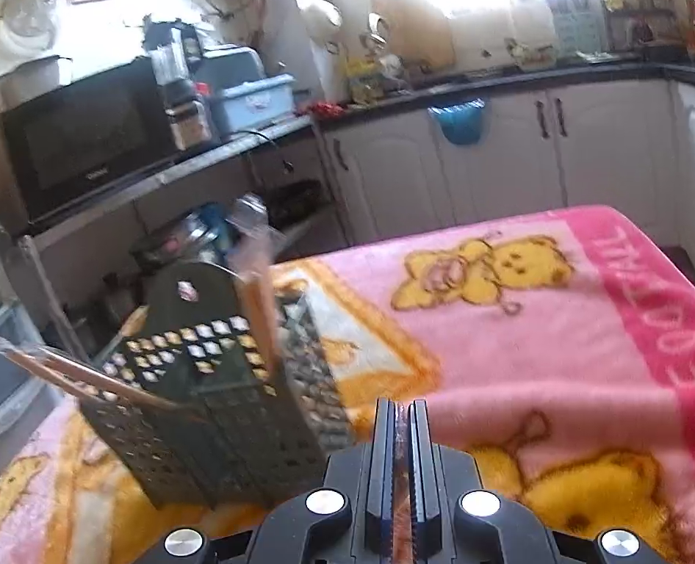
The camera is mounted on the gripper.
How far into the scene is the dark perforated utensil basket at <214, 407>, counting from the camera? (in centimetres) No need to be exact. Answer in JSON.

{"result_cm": 25}

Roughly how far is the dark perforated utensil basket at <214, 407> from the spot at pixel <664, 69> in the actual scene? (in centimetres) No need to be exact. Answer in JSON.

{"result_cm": 146}

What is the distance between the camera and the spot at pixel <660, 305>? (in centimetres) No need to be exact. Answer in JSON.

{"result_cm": 33}

